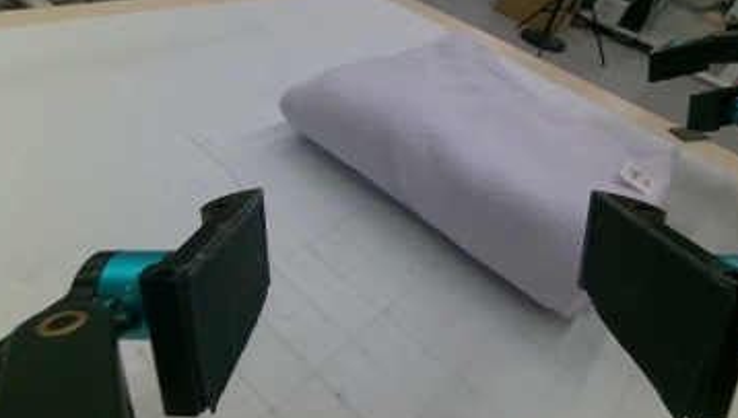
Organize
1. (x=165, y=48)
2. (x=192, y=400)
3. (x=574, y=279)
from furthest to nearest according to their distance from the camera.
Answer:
(x=165, y=48)
(x=574, y=279)
(x=192, y=400)

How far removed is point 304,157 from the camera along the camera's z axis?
26.0 centimetres

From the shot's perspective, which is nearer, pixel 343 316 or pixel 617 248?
pixel 617 248

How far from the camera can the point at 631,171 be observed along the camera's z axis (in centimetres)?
23.2

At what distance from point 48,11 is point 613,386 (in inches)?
17.41

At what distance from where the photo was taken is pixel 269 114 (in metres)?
0.284

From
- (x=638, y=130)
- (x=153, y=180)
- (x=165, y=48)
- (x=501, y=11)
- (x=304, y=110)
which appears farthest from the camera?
(x=501, y=11)

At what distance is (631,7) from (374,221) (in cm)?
348.3

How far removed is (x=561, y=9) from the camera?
254.1 cm

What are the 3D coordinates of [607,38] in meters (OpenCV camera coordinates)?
(1.601, -1.151, 2.910)

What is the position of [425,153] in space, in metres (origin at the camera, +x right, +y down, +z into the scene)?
(0.027, -0.027, 0.213)

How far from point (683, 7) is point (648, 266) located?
15.283 feet

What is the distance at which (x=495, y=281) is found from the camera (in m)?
0.219

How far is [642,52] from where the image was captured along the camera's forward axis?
9.423 ft

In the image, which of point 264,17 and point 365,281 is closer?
point 365,281

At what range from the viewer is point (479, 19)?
2.586m

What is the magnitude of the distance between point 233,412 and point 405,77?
195 mm

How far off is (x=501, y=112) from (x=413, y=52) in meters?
0.079

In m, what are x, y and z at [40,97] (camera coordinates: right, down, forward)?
(-0.183, -0.062, 0.251)

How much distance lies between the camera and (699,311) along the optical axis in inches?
2.57

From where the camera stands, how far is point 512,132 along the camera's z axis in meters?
0.244

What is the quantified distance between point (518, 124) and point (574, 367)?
13.4 centimetres

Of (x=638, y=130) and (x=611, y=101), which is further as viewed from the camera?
(x=611, y=101)
